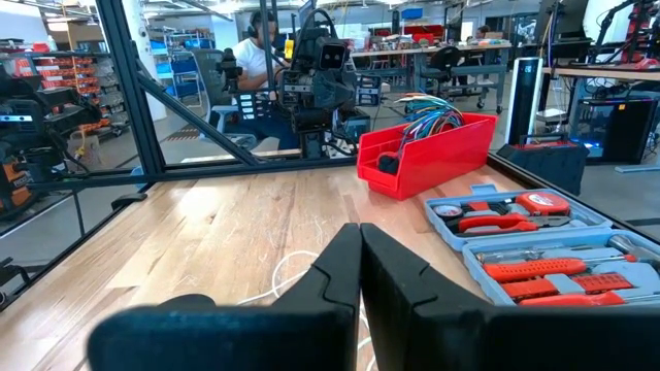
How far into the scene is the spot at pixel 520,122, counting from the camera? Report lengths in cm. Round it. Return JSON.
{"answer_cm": 235}
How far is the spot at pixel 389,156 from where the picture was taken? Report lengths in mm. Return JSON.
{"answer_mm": 550}
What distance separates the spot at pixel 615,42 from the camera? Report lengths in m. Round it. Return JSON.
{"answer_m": 3.10}
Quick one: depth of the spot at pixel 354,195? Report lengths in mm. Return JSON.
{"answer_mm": 588}
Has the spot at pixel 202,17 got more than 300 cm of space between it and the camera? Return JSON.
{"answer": true}
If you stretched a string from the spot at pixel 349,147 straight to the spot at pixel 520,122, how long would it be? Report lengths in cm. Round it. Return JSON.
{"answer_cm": 207}
